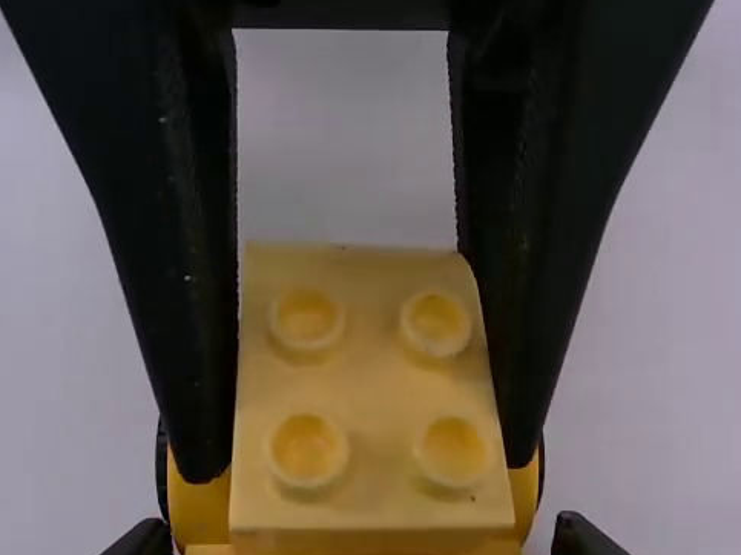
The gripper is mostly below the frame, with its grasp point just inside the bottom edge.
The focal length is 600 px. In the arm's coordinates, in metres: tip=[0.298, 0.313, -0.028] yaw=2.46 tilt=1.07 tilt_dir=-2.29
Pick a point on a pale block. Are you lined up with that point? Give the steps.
Pale block: pixel (370, 396)
Going straight down, the gripper lands at: (360, 554)
Gap right in the picture ≈ 0.000 m
Gap up in the picture ≈ 0.011 m
Picture right, in the arm's axes = (cos(yaw), sin(yaw)) = (cos(2.46), sin(2.46)) = (-0.777, 0.630)
Picture up, in the arm's axes = (-sin(yaw), cos(yaw)) = (-0.630, -0.777)
Move = gap right × picture right + gap up × picture up = 0.000 × (-0.777, 0.630) + 0.011 × (-0.630, -0.777) = (-0.007, -0.009) m
New position = tip + move = (0.298, 0.313) + (-0.007, -0.009) = (0.291, 0.304) m
Distance to move = √((-0.007)² + (-0.009)²) = 0.011 m
Lined up (within 0.02 m)? 0.011 < 0.02, so yes
